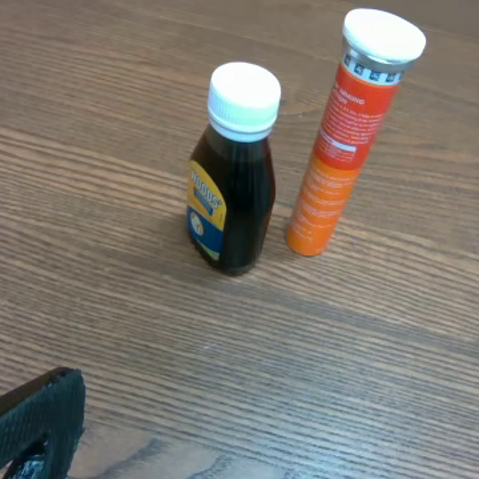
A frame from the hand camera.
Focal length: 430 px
(1) Which direction, right or left, would you tug the white cap near (381,33) to get it nearer the middle of the image?
1) right
2) left
Solution: 2)
(2) Moving the center of a region of interest from the dark bottle near (232,178) over to the white cap near (381,33), is the horizontal move to the left or right?
1) right
2) left
Solution: 1)
